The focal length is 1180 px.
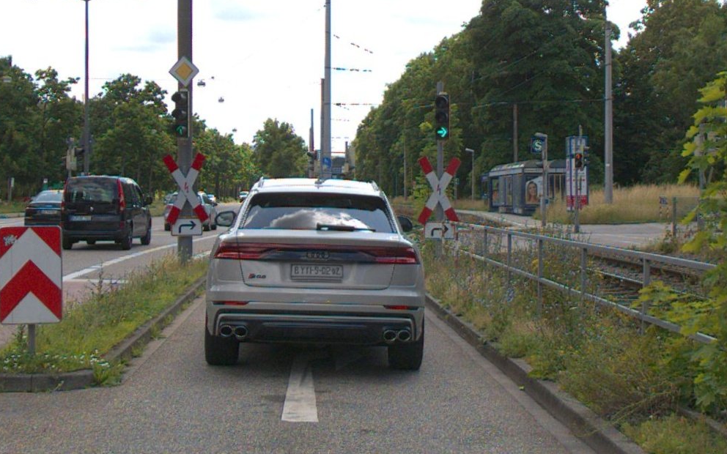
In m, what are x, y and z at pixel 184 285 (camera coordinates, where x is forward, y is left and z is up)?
(17.04, 2.58, -0.81)

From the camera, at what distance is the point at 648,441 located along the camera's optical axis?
23.0 ft

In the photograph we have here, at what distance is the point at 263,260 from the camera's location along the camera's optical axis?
32.5 feet

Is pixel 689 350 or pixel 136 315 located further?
pixel 136 315

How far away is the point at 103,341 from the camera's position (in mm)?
10450

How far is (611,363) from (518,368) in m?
2.85

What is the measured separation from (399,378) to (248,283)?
153 centimetres

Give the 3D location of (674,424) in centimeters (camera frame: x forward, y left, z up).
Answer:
(705, -184, -111)

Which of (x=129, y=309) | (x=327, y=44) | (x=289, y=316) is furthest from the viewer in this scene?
(x=327, y=44)

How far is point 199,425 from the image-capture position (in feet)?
26.1

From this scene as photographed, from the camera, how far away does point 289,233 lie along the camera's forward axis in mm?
9933

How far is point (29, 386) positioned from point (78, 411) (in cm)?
117

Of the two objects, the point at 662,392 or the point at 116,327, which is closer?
the point at 662,392

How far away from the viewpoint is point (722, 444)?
21.1ft

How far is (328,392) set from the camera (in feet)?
30.5

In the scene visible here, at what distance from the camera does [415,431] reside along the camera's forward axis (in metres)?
7.78

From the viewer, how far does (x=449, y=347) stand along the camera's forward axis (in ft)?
41.0

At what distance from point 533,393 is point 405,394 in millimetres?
1058

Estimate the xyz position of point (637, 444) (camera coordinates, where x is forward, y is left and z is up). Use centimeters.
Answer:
(703, -161, -122)

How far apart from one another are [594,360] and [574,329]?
1.74 metres

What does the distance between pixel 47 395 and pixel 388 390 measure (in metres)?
2.68

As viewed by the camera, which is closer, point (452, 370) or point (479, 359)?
point (452, 370)

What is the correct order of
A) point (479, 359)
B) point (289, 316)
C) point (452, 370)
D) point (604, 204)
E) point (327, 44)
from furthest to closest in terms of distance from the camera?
1. point (327, 44)
2. point (604, 204)
3. point (479, 359)
4. point (452, 370)
5. point (289, 316)
